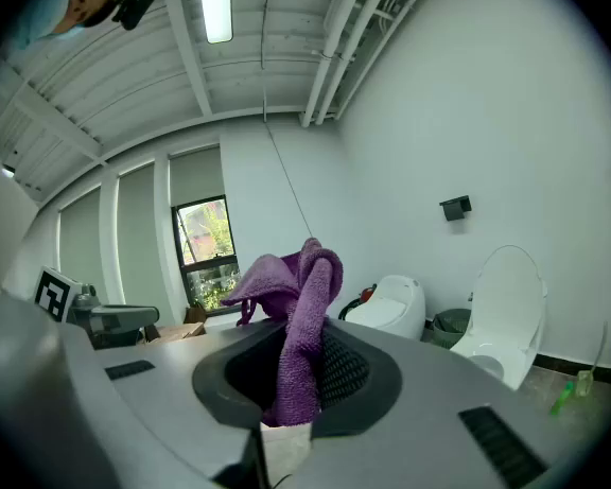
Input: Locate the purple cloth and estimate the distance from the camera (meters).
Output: <304, 278>, 0.11 meters
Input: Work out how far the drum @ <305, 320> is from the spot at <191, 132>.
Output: I'd need a view that shows the drum, and this one doesn't.
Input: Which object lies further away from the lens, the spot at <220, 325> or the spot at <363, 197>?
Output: Of the spot at <220, 325> and the spot at <363, 197>, the one sitting further away is the spot at <363, 197>.
